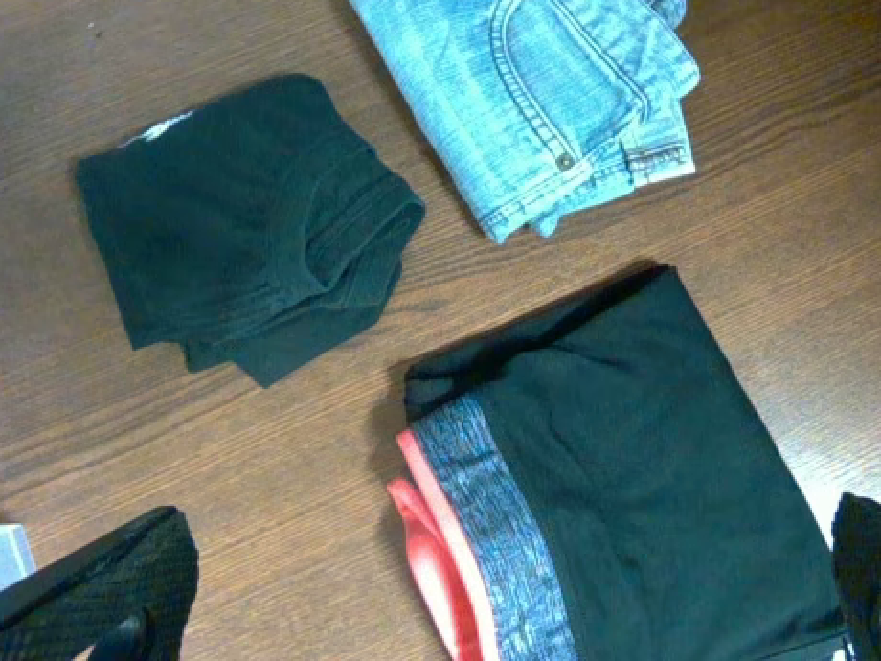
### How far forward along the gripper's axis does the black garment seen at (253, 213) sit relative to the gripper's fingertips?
Approximately 25.7 centimeters.

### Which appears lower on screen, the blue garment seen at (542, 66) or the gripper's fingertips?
The gripper's fingertips.

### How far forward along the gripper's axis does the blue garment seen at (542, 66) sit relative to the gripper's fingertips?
Approximately 30.6 centimeters.

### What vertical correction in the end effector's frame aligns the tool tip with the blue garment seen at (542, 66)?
5.3 centimeters up.

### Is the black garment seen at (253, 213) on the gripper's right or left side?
Left!

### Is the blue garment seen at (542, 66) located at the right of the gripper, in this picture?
yes

